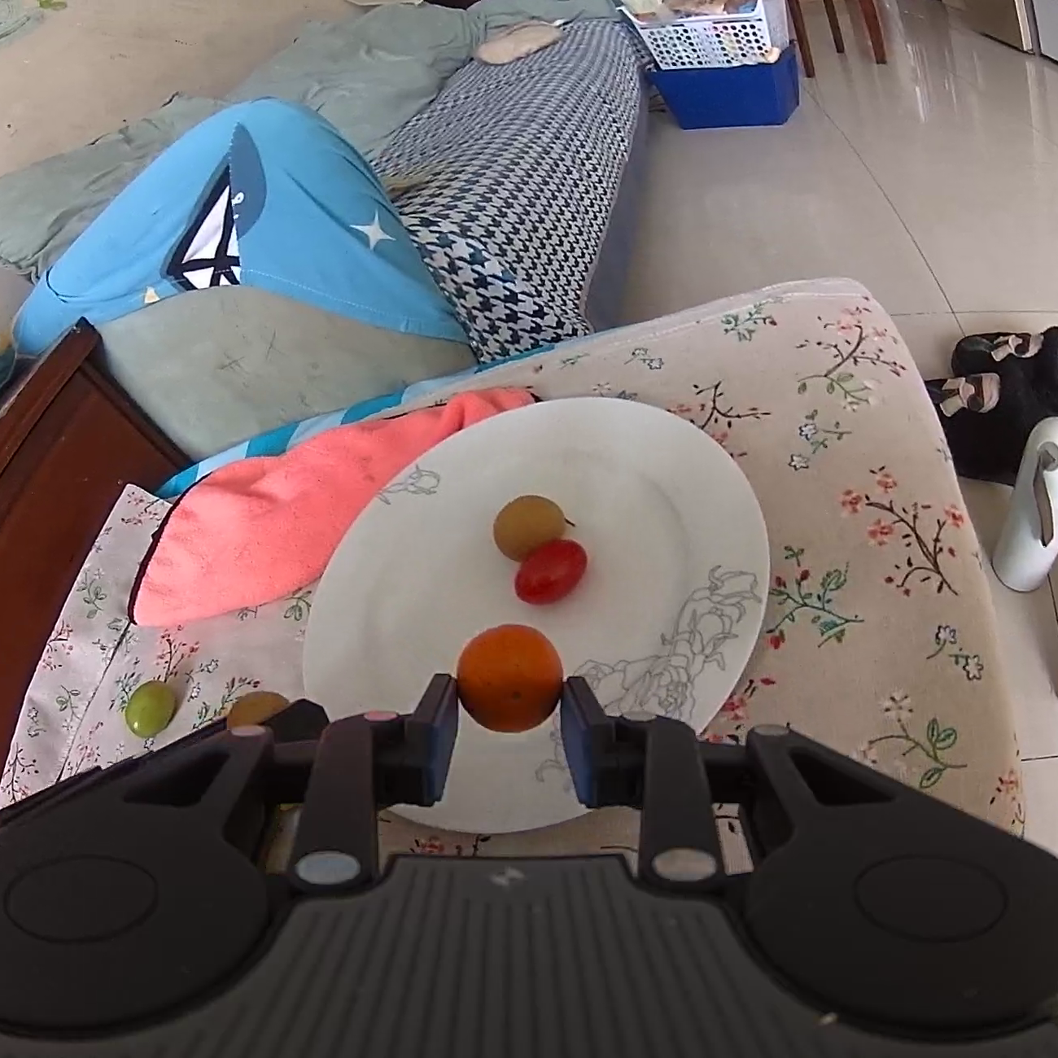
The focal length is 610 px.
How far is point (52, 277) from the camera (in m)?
0.40
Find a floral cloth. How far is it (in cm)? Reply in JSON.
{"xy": [877, 652], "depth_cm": 18.1}
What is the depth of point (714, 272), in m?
0.91
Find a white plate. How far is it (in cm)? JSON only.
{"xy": [660, 626], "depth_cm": 22.0}
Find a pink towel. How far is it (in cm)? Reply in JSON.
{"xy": [262, 526], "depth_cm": 34.2}
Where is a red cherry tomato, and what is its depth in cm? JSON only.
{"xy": [552, 570], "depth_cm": 23.6}
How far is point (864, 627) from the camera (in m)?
0.19
